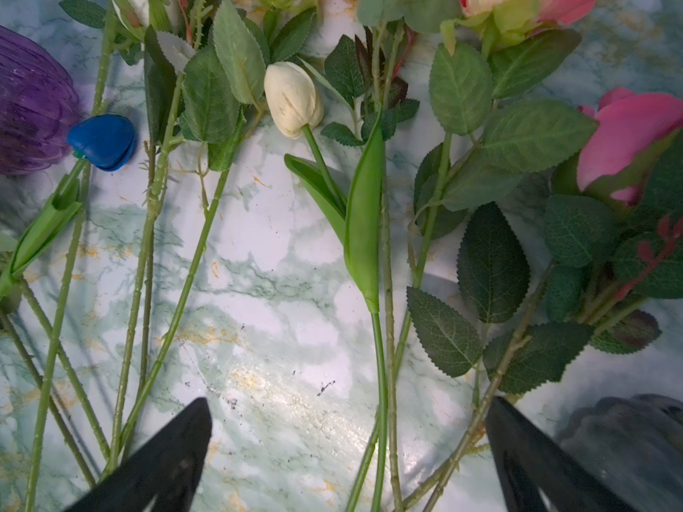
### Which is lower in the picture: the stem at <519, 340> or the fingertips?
The fingertips.

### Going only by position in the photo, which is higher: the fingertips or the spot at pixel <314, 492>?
The fingertips.

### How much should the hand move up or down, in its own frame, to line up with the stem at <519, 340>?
Down 2.6 cm.

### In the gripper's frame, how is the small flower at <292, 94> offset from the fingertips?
Left 3.2 cm, up 8.9 cm, forward 13.9 cm.

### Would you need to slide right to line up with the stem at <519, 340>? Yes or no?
Yes.

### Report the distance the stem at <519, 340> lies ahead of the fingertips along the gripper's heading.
6.1 cm.

